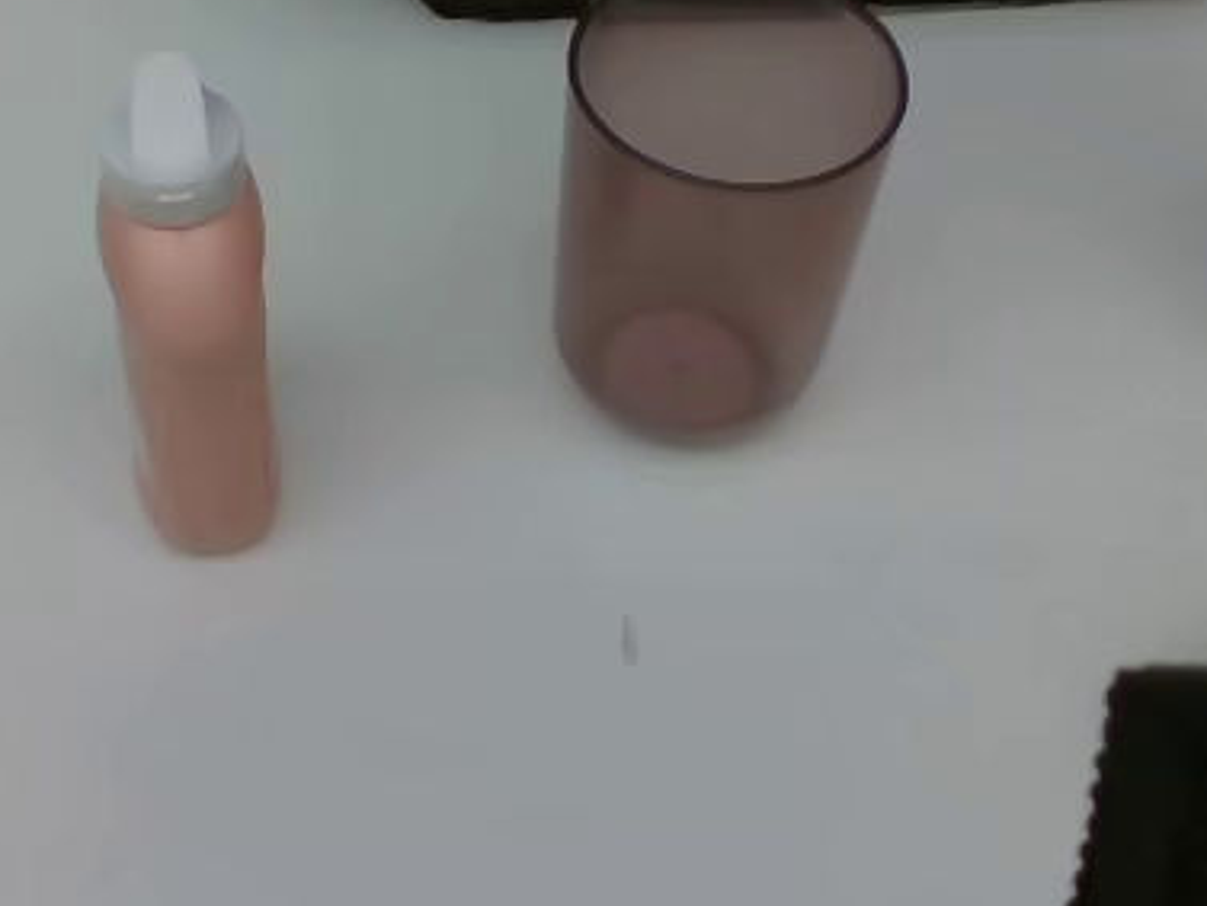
Give your best guess for how wide the pink bottle is. In centimetres, please. Round it. Tell me briefly.
Answer:
3 cm, roughly.
